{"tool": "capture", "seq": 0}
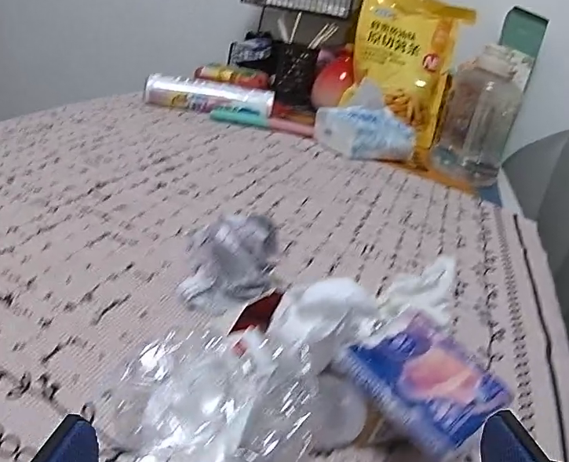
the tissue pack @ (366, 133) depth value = 66.6 centimeters.
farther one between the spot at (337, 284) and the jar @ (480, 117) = The jar @ (480, 117).
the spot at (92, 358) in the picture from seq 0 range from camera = 23.1 centimeters.
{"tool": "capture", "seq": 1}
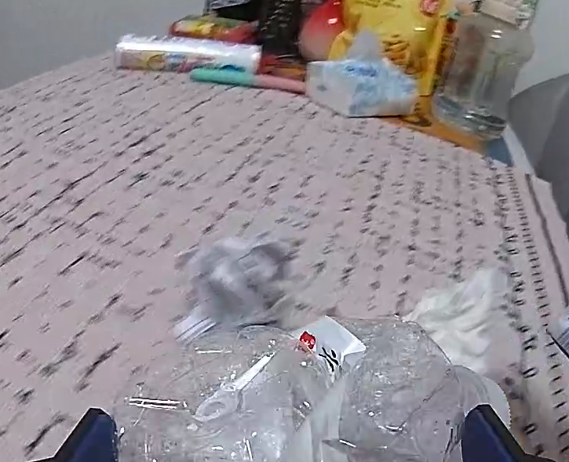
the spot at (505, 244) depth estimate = 41.4 centimeters.
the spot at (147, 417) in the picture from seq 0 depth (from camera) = 18.5 centimeters.
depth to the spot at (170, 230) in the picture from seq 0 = 37.6 centimeters.
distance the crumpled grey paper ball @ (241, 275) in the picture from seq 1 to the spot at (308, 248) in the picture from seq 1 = 12.3 centimeters.
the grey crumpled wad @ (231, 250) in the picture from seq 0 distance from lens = 27.9 centimeters.
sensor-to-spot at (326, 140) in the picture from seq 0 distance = 70.1 centimeters.
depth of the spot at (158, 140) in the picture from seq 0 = 56.9 centimeters.
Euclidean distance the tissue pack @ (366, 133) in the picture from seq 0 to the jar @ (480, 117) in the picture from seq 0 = 19.9 centimeters.
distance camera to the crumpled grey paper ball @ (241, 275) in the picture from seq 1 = 22.6 centimeters.
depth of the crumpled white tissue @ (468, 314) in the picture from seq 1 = 25.2 centimeters.
